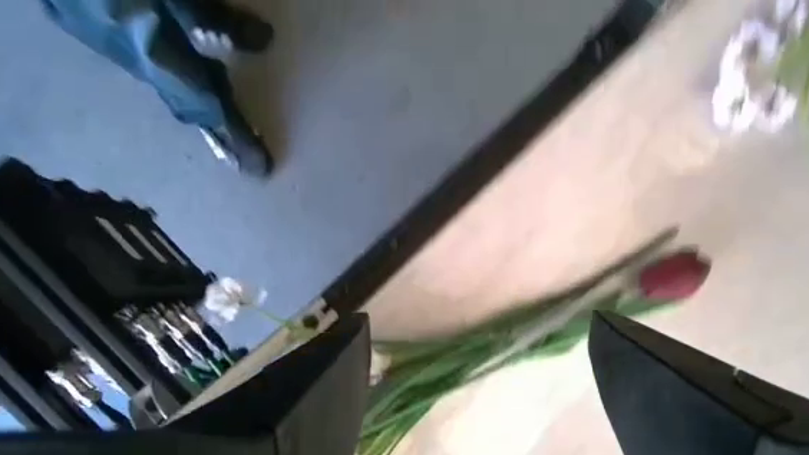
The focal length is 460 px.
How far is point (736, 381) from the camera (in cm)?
7.0
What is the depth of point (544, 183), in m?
0.339
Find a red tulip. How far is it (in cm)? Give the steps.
Pixel: (672, 277)
Endpoints: (641, 294), (708, 260)
Size in pixels = √((708 − 641)² + (294 − 260)²) = 75 px
True size ≈ 5.1 cm
Distance = focal length × true size / size in pixels = 460 × 5.1 / 75 = 31.3 cm
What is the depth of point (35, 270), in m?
0.285
